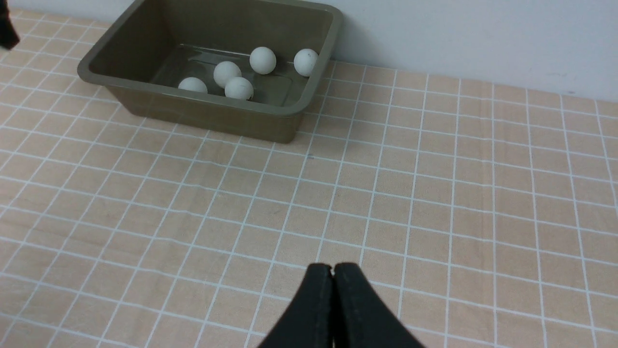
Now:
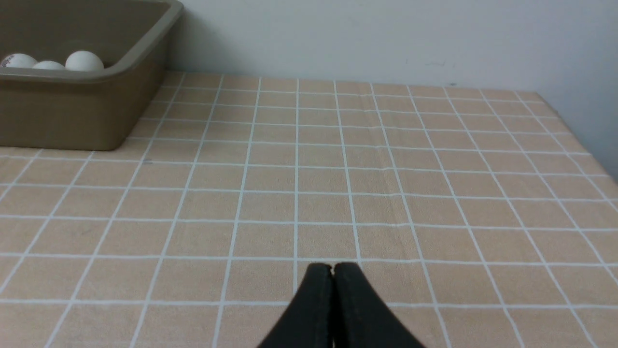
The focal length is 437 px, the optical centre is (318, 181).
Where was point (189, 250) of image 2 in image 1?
[338, 237]
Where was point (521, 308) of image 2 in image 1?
[554, 321]
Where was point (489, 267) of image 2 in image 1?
[542, 286]
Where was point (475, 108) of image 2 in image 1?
[585, 125]
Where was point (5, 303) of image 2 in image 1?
[237, 256]
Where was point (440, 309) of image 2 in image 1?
[497, 311]
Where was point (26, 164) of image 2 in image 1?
[234, 149]
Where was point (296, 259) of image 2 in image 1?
[406, 256]
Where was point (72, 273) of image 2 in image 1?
[271, 242]
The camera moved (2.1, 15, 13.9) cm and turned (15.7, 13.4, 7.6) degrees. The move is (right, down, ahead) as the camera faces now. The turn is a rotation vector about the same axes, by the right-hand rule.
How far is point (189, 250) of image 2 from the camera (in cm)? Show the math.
In image 1: (338, 237)
Lens distortion: small
Without the rotation = (338, 237) rotated by (-15.7, -13.4, -7.6) degrees = (249, 372)
Disparity in y = 372 - 250 = 122 px
Pixels from centre = 372 - 181 = 191 px
Depth = (focal length * move down - pixels from centre * move ahead) / disparity = (437 * 15 - 191 * 13.9) / 122 = (6555 - 2654.9) / 122 = 3900.1 / 122 = 32.0 cm
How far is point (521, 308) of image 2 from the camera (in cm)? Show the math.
In image 1: (554, 321)
Lens distortion: small
Without the rotation = (554, 321) rotated by (-15.7, -13.4, -7.6) degrees = (478, 418)
Disparity in y = 418 - 308 = 110 px
Pixels from centre = 418 - 181 = 237 px
Depth = (focal length * move down - pixels from centre * move ahead) / disparity = (437 * 15 - 237 * 13.9) / 110 = (6555 - 3294.3) / 110 = 3260.7 / 110 = 29.6 cm
